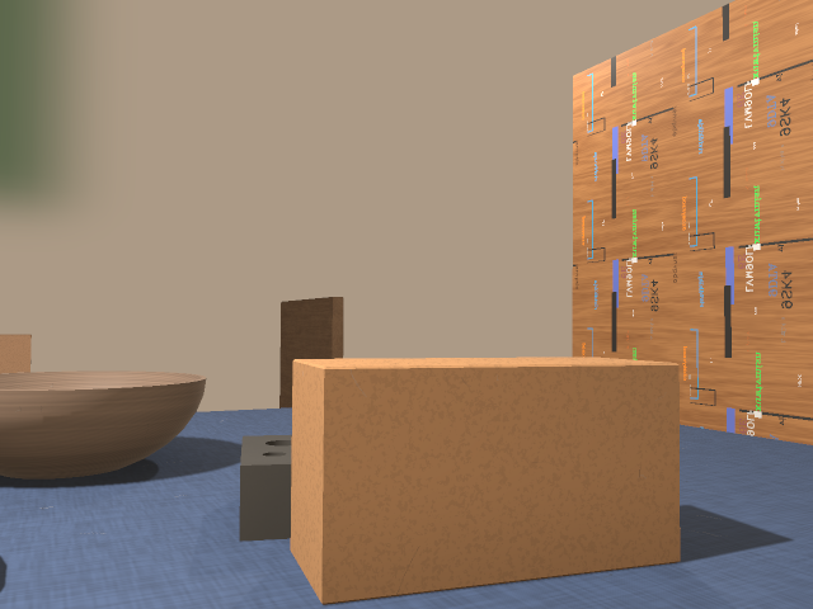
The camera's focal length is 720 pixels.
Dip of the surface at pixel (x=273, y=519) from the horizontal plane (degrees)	90 deg
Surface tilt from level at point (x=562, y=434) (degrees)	90 deg
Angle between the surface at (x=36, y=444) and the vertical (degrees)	36 deg
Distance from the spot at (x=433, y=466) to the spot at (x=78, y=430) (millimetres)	231 mm
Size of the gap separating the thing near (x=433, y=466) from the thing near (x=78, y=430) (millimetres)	152 mm
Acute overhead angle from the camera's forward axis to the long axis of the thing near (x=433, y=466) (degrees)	71 deg
